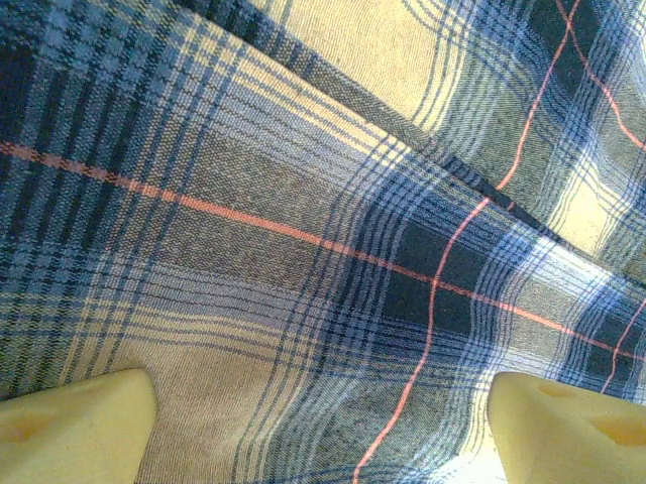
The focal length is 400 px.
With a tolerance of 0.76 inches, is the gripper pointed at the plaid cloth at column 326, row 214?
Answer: No.
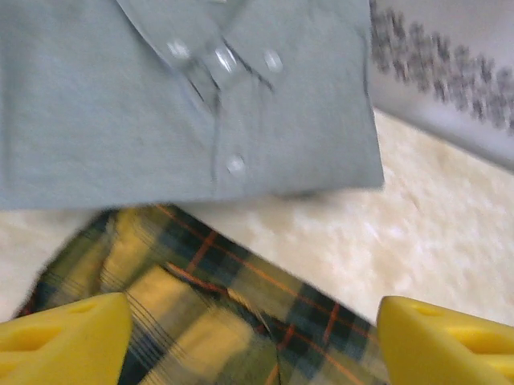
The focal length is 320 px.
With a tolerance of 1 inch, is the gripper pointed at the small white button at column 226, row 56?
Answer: No.
